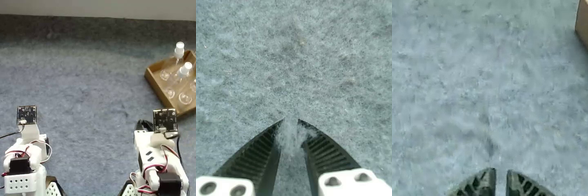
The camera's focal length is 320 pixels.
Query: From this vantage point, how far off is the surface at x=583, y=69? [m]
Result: 0.264
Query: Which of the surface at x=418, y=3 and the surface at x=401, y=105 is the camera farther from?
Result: surface at x=418, y=3
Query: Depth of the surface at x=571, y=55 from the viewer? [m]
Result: 0.273
